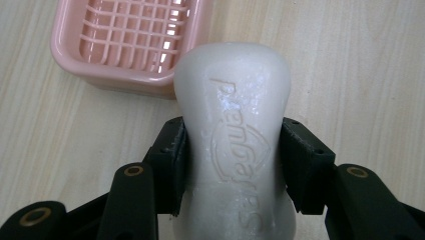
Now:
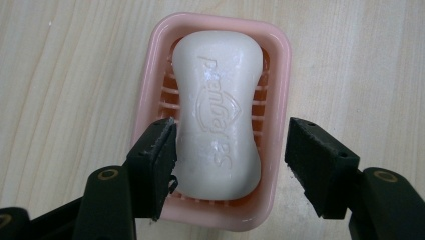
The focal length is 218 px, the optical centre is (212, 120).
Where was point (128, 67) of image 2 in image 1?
out of view
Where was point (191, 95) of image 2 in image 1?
moved
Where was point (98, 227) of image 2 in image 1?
on the gripper
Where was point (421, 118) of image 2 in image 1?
[358, 10]
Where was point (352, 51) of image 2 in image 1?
out of view
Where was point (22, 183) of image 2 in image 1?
out of view
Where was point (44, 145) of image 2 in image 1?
out of view
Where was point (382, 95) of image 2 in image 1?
out of view
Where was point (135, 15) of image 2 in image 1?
out of view
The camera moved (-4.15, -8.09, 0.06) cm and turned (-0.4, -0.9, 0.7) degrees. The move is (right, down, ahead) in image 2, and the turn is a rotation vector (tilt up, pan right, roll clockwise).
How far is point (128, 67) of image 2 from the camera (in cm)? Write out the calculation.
Match in image 1: out of view, so can't triangulate
Estimated depth ≈ 16.4 cm
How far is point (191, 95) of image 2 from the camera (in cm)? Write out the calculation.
Match in image 1: it moved, so can't triangulate
Estimated depth ≈ 11.1 cm
